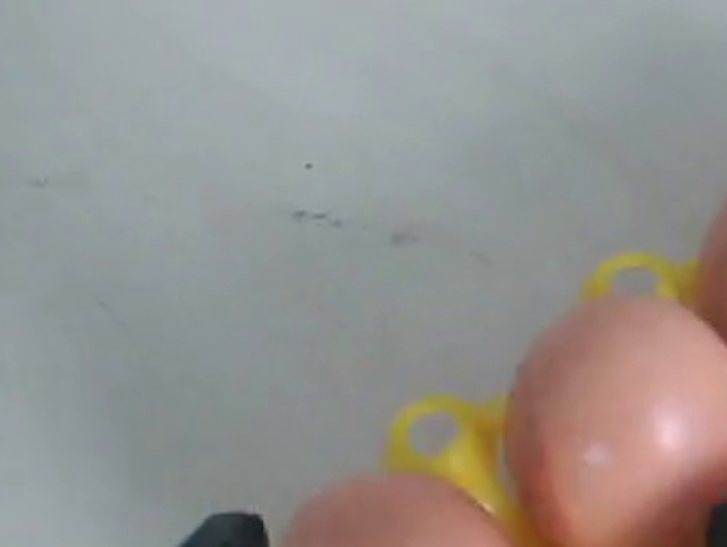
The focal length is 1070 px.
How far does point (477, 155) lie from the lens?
293 mm

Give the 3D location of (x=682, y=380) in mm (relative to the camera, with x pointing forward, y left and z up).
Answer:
(168, -51, -17)

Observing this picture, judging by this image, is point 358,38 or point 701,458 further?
point 358,38

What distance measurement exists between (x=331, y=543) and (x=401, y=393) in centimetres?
9.5

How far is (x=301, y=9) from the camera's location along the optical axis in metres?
0.339

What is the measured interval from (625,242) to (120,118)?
0.152 m

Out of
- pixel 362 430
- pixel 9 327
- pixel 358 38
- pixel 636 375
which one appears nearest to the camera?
pixel 636 375

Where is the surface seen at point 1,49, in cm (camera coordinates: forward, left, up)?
(35.0, 11.2, 7.0)

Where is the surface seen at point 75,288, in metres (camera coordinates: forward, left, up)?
(0.291, 0.075, -0.004)

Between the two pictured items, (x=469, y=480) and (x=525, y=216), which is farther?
(x=525, y=216)

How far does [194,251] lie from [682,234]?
128 millimetres

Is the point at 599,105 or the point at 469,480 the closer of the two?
the point at 469,480

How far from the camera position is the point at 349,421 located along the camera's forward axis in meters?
0.254

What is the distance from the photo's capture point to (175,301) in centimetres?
28.3

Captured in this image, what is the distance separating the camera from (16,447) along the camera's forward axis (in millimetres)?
266

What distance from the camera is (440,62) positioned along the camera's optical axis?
316 mm

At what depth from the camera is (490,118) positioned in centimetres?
30.0

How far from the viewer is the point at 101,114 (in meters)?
0.326

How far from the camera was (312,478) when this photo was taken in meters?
0.248

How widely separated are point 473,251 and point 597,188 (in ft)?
0.124

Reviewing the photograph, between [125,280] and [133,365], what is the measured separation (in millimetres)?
27

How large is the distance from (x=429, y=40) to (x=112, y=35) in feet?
0.329

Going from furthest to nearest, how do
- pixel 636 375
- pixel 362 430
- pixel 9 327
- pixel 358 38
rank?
pixel 358 38, pixel 9 327, pixel 362 430, pixel 636 375
